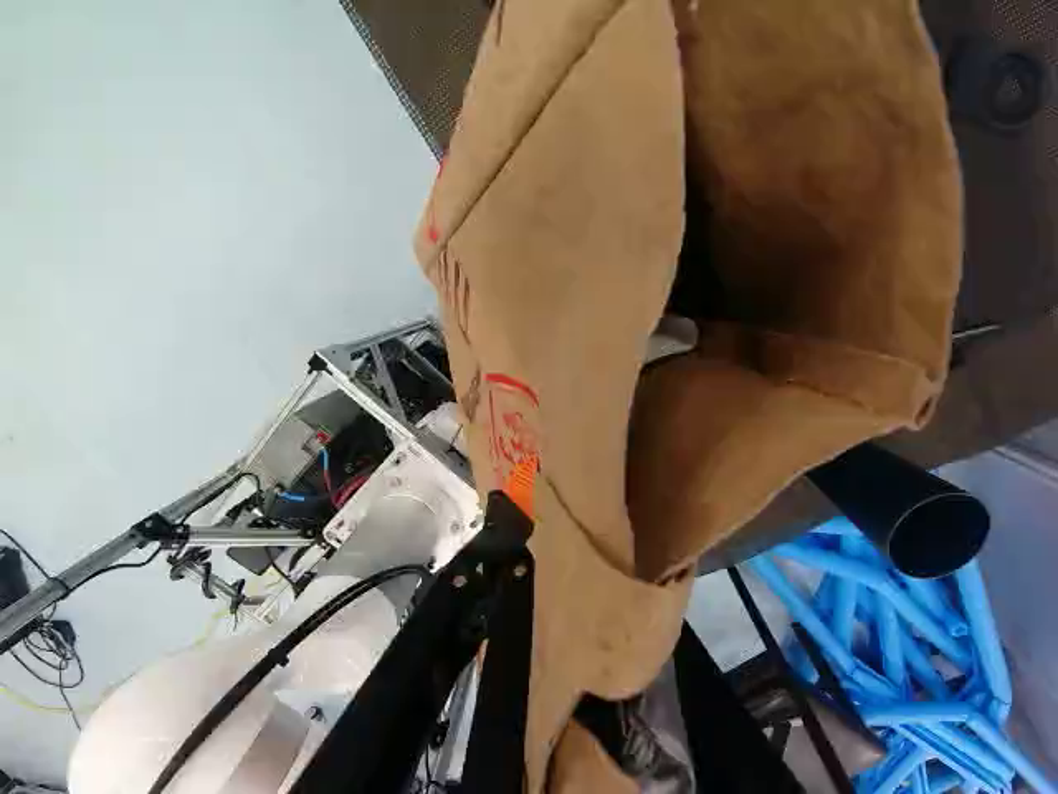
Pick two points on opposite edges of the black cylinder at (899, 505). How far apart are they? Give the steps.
Physical size ≈ 7.4 cm
Opposite edges: (868, 537), (931, 475)
Apparent size = √((931 − 868)² + (537 − 475)²) = 88 px
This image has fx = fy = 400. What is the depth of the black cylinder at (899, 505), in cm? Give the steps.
Depth = focal length × physical size / apparent size = 400 × 7.4 / 88 = 33.6 cm
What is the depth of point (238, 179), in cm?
99.0
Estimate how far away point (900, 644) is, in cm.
116.3
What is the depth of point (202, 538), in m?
0.544
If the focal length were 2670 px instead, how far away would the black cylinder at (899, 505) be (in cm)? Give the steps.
Depth = focal length × physical size / apparent size = 2670 × 7.4 / 88 = 224.5 cm
